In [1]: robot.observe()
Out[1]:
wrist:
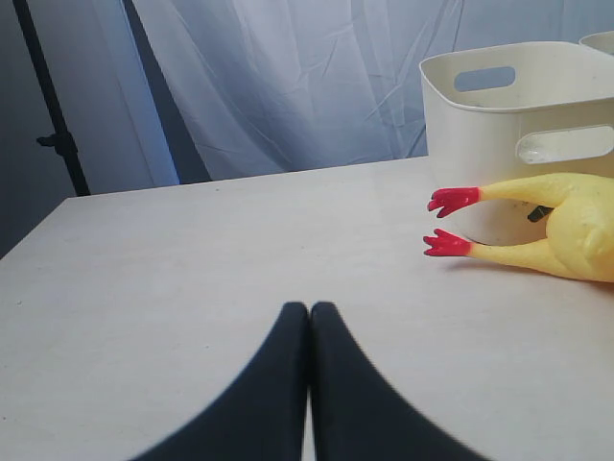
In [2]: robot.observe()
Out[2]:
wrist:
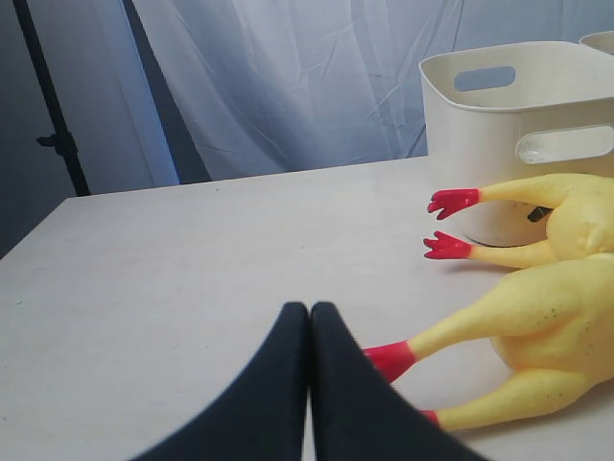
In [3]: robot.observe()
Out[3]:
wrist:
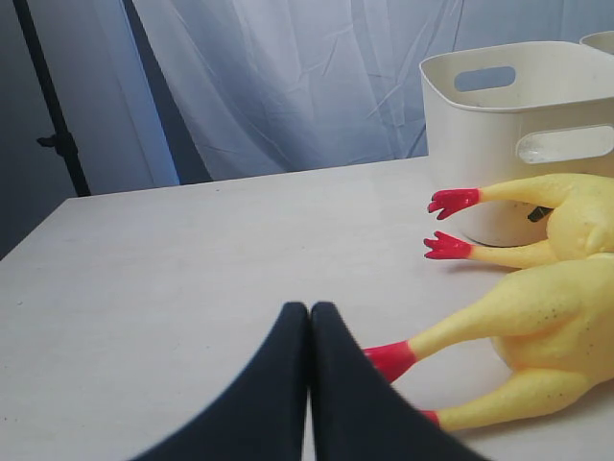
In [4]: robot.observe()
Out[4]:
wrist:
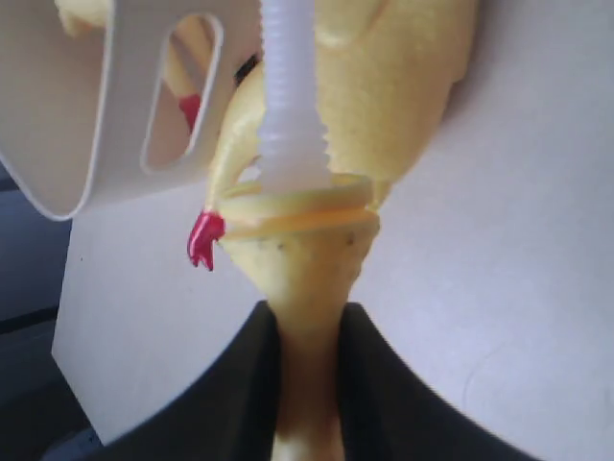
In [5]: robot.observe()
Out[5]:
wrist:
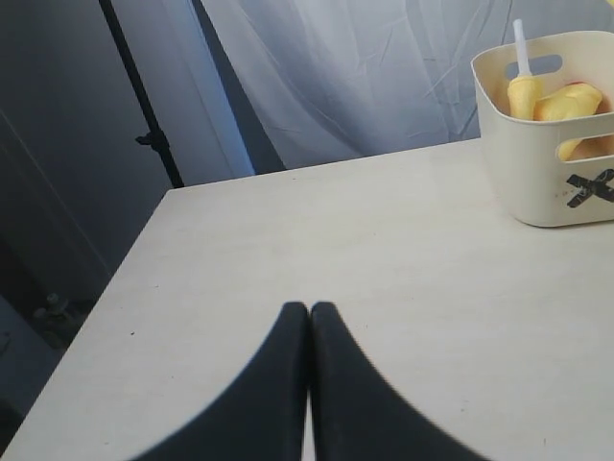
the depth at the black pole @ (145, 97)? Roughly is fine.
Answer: 88 centimetres
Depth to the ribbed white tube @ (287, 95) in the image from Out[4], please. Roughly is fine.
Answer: 10 centimetres
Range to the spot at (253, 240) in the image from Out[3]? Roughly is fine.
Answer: 54 centimetres
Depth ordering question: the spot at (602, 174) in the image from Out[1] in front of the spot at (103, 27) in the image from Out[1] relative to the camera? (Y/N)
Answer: Y
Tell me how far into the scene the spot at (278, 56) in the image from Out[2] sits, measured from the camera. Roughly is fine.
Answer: 81 centimetres
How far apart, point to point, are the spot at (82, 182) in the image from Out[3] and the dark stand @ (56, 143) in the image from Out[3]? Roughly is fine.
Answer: 8 centimetres
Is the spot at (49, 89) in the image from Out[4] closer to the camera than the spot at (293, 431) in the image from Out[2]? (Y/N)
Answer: N
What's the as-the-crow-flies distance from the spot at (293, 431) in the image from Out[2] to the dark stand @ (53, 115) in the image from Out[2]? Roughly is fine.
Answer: 84 centimetres
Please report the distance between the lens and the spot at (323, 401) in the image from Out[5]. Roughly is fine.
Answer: 8 centimetres
